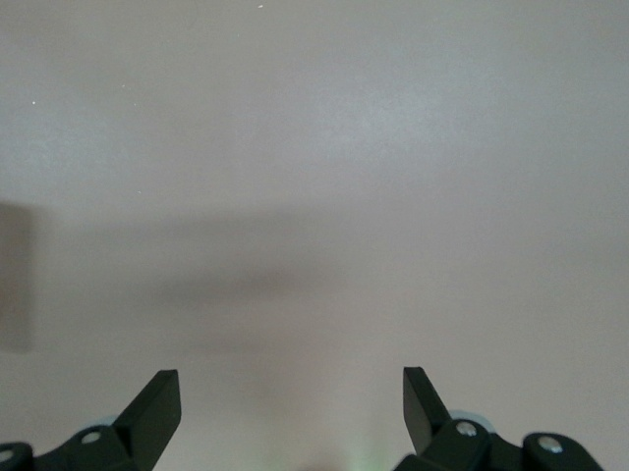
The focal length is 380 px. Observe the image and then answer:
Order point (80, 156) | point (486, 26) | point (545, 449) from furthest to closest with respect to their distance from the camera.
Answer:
point (80, 156)
point (486, 26)
point (545, 449)

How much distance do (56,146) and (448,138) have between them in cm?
59.8

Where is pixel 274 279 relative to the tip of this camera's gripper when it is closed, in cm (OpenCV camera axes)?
(-5.7, 0.8, 44.7)

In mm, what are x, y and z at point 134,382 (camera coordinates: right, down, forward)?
(-315, 251, 650)

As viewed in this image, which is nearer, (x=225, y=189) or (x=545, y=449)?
(x=545, y=449)

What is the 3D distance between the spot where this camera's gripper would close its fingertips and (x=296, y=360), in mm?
495

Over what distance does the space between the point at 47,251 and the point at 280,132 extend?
1.394ft

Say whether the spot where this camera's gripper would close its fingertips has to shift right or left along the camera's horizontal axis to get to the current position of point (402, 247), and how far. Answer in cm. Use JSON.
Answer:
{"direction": "right", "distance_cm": 14.5}

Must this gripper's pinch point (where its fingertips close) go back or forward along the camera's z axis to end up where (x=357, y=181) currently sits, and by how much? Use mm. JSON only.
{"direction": "forward", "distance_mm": 416}

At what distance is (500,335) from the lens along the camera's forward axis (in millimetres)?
620

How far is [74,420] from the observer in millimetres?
666

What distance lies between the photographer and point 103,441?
0.102m

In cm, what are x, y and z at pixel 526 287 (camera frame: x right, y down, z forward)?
(33.5, 8.2, 60.5)

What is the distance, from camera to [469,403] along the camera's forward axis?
25.32 inches

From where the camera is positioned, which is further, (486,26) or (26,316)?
(26,316)

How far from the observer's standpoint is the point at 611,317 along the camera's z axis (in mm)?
610

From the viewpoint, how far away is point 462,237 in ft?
1.944

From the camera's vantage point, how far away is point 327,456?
0.669 m

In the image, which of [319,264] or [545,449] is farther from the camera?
[319,264]

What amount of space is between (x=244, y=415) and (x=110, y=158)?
1.570 feet

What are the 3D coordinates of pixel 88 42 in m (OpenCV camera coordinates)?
(-0.335, -0.286, 0.553)

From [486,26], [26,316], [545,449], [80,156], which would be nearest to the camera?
[545,449]

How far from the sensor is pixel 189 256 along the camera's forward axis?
608mm

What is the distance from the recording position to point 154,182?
587mm

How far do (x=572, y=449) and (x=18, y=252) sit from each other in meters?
0.757

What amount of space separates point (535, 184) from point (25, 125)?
78.4cm

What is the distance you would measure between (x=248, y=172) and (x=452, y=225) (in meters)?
0.326
